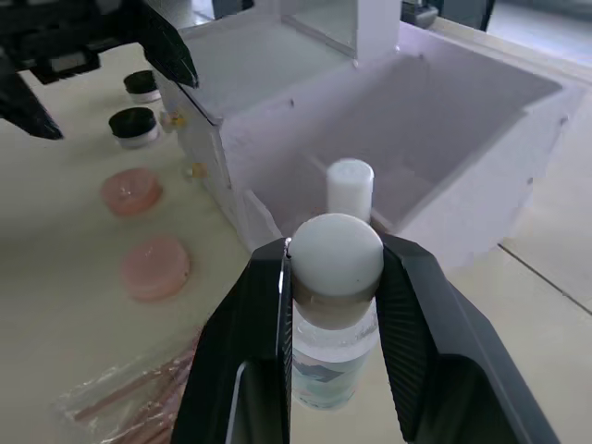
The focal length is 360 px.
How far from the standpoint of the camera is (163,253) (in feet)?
0.961

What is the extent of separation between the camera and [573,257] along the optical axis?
0.937ft

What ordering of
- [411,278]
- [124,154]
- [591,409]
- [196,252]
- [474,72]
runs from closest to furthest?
[411,278] → [591,409] → [474,72] → [196,252] → [124,154]

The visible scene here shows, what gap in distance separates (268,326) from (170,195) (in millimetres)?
322

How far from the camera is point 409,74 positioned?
0.293 meters

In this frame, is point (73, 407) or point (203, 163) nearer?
point (73, 407)

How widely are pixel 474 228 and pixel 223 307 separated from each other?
22.6 centimetres

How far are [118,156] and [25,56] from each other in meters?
0.219

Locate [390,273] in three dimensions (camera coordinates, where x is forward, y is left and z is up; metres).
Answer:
(0.080, -0.021, -0.012)

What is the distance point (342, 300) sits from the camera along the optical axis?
0.082 m

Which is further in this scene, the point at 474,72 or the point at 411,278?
the point at 474,72

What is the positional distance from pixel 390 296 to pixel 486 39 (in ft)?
2.309

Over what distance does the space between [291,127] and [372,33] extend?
8.4 cm

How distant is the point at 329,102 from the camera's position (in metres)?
0.258

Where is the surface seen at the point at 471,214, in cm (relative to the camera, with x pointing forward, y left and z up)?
(22.9, -11.2, 0.2)

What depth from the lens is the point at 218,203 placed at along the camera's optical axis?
0.332 meters

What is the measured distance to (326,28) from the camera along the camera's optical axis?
12.00 inches

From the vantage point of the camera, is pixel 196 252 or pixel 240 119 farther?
pixel 196 252

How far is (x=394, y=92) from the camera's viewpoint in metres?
0.294

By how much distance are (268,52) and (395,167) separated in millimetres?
155

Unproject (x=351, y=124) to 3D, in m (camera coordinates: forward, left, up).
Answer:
(0.285, -0.044, 0.073)

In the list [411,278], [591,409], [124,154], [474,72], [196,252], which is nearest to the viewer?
[411,278]

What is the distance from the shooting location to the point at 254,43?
0.317m
